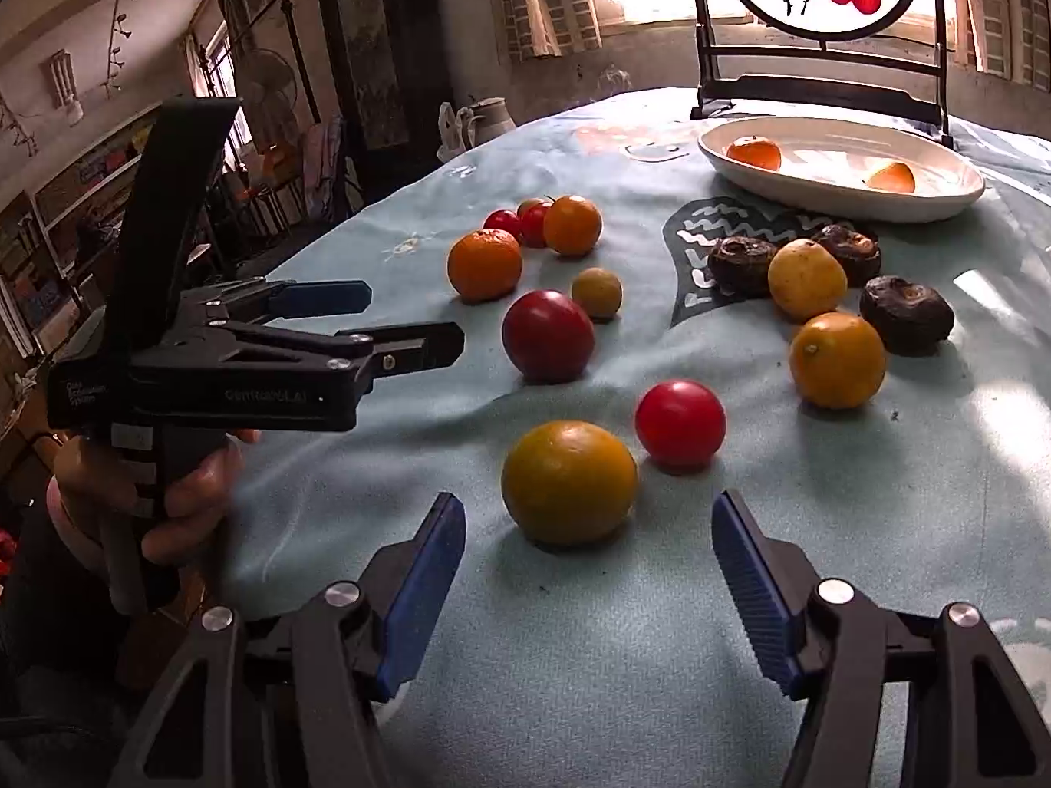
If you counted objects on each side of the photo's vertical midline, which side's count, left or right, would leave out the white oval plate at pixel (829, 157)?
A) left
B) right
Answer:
A
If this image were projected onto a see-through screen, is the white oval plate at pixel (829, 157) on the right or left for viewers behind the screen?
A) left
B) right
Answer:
A
